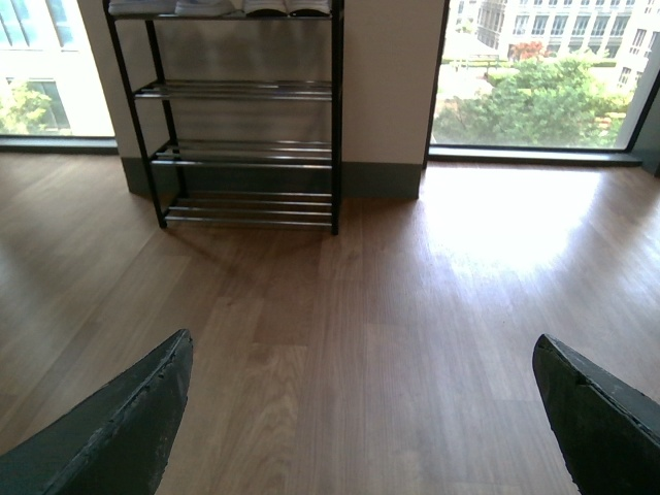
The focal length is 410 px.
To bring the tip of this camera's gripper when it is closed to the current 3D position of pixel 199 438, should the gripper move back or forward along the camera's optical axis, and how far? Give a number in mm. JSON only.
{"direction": "forward", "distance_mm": 514}

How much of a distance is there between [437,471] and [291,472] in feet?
0.676

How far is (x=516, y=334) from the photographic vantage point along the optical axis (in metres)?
0.785

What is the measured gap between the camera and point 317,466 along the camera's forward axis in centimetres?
58.2

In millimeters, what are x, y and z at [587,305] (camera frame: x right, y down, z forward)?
(539, 112, 853)

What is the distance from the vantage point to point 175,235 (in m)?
1.083

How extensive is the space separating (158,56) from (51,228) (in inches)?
21.55

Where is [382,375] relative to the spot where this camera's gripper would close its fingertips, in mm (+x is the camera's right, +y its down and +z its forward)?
(82, 190, 607)

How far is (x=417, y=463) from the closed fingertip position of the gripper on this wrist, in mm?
571

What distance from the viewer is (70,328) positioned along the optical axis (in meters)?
0.797

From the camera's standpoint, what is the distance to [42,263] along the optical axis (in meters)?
0.977

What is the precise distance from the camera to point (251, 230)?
1.104 meters

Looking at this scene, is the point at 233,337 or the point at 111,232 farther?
the point at 111,232

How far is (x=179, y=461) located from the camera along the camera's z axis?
1.920 ft

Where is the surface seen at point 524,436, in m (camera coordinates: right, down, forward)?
(0.292, 0.277, 0.613)

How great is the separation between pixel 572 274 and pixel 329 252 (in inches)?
22.48

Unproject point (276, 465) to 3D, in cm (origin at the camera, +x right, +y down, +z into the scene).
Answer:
(-7.6, 30.4, 58.3)

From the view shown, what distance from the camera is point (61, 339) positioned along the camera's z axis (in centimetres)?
77.1

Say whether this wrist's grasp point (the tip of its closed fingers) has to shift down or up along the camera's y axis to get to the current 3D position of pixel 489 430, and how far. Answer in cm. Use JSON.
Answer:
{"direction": "down", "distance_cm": 24.9}

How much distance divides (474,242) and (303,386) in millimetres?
606

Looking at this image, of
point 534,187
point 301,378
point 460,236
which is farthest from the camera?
point 534,187

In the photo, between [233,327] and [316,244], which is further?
[316,244]

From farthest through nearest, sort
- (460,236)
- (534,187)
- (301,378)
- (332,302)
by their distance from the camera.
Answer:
(534,187) → (460,236) → (332,302) → (301,378)

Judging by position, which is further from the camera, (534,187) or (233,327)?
(534,187)

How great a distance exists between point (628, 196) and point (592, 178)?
135mm

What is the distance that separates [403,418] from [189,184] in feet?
3.096

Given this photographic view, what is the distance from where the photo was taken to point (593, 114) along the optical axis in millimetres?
1404
